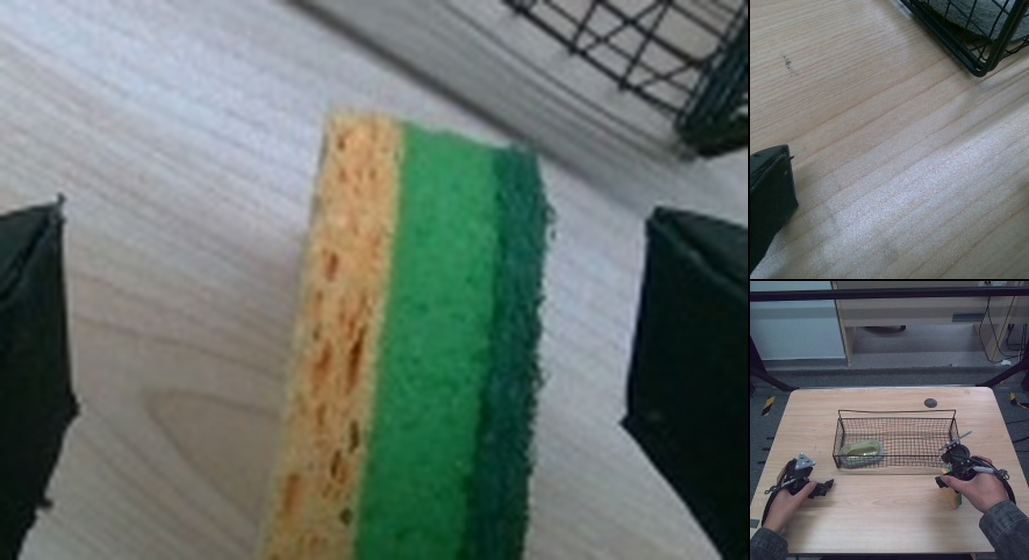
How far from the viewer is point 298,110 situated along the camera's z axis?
19.8 centimetres

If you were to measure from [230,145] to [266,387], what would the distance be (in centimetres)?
5.0

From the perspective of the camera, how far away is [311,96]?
199mm

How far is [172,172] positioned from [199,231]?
13 millimetres

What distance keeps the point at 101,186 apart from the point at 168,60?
0.096 ft

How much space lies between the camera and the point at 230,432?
196 millimetres

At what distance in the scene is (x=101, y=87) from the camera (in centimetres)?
19.4

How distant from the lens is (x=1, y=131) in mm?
191

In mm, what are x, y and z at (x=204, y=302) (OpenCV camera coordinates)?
(-35, 4, 195)

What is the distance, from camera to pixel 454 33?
0.202 metres

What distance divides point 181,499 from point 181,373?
0.081ft

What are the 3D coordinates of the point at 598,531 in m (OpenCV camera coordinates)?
(0.044, 0.049, 0.203)

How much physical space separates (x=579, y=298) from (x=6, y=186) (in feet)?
0.390

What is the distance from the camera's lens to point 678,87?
207 millimetres

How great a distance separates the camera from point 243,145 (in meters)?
0.197

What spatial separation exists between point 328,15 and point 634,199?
2.88 inches

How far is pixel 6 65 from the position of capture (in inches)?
7.54

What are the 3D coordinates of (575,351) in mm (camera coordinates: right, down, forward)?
(40, 14, 204)
